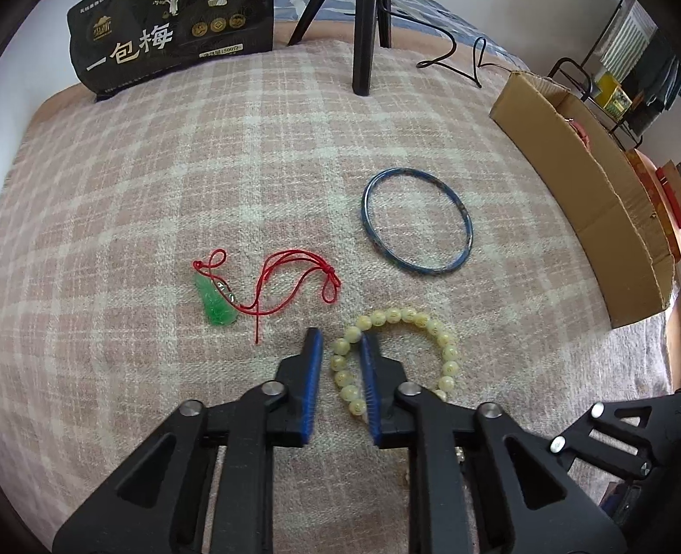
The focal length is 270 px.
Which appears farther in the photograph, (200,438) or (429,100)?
(429,100)

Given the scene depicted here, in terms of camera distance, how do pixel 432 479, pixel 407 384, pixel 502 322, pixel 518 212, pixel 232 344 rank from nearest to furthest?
pixel 432 479 → pixel 407 384 → pixel 232 344 → pixel 502 322 → pixel 518 212

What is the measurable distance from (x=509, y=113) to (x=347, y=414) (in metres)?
0.278

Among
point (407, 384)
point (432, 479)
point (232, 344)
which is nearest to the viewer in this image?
point (432, 479)

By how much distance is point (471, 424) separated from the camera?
64 mm

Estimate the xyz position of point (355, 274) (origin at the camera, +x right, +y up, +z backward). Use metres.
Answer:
(0.007, 0.001, -0.130)

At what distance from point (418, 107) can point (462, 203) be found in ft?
0.338

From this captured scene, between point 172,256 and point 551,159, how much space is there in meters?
0.291

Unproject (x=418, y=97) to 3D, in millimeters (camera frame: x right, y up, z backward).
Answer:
(71, 160, -194)

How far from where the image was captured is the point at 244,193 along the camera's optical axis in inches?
5.39

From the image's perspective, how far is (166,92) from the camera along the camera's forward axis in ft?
0.541

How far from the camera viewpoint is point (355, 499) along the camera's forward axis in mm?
93

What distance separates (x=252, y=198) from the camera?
0.137 meters

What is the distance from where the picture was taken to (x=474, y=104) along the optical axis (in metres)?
0.209

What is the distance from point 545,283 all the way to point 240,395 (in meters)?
0.196

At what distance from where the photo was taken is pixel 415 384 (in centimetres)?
8.0

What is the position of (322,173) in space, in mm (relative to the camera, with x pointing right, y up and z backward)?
(-10, 60, -148)

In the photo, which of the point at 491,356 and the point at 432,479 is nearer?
the point at 432,479

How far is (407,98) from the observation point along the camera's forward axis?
0.190m

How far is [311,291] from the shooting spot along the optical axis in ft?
0.410

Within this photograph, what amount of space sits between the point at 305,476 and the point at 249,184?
15.3cm

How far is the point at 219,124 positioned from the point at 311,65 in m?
0.116

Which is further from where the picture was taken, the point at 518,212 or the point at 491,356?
the point at 518,212
